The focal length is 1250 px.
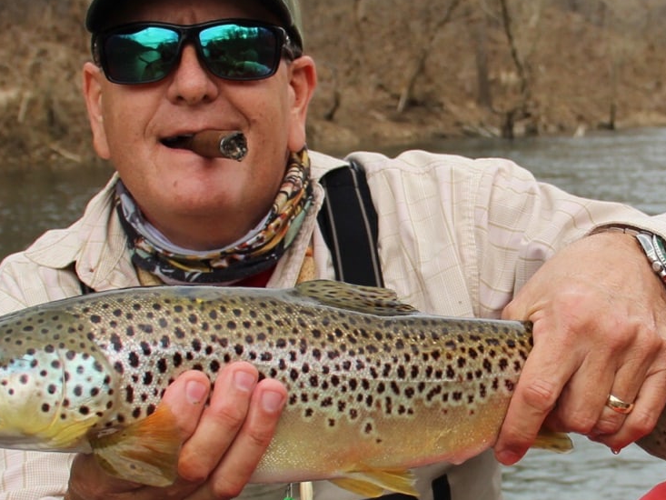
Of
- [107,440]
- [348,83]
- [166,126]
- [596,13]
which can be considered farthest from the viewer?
[596,13]

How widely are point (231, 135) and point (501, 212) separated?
73 cm

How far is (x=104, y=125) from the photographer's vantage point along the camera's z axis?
126 inches

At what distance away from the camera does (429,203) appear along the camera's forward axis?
3180 millimetres

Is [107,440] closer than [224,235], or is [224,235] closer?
[107,440]

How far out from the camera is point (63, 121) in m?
26.2

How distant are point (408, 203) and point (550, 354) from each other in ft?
3.15

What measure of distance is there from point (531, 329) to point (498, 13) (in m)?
34.7

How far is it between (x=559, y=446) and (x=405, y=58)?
32.1 metres

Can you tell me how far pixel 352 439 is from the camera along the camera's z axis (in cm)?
235

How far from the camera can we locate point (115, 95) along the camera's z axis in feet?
10.0

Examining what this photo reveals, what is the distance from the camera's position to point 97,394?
7.39 ft

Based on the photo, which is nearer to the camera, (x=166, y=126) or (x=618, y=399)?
(x=618, y=399)

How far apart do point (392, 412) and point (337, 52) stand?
3052 centimetres

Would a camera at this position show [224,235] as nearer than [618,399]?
No

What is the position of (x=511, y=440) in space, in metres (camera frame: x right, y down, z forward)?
(0.34, 0.36, 2.35)

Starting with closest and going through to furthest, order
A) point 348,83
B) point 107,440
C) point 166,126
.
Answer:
point 107,440 < point 166,126 < point 348,83

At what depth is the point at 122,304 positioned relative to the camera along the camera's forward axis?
7.66 ft

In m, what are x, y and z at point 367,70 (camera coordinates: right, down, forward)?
(0.97, -4.75, 33.50)

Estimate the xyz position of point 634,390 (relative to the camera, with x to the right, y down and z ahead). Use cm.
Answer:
(57, 27, 231)

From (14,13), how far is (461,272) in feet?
104

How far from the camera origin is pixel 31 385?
2250 mm

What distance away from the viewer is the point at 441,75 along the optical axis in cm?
3487
